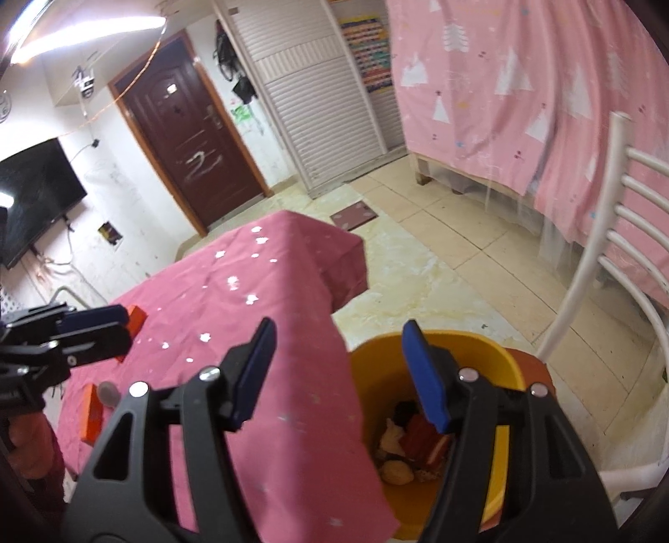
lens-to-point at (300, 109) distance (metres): 1.63
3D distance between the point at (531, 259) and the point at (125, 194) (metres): 3.01
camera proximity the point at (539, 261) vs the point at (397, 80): point at (539, 261)
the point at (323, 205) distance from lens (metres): 1.96
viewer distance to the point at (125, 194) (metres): 1.69
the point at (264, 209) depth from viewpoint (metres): 2.34
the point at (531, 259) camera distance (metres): 0.95
